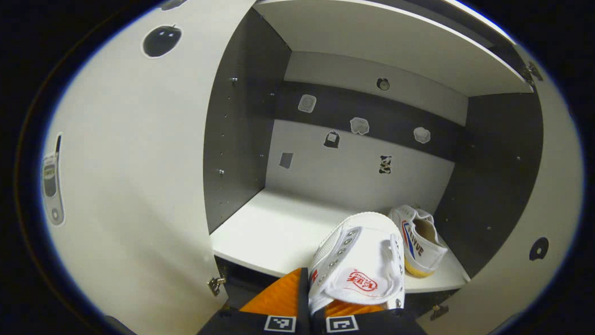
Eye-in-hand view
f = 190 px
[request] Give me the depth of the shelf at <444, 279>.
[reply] About 7.2in from the camera.
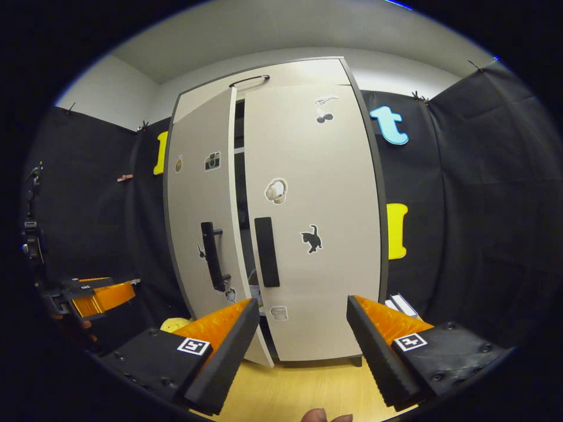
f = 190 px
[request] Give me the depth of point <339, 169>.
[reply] About 13.4in from the camera.
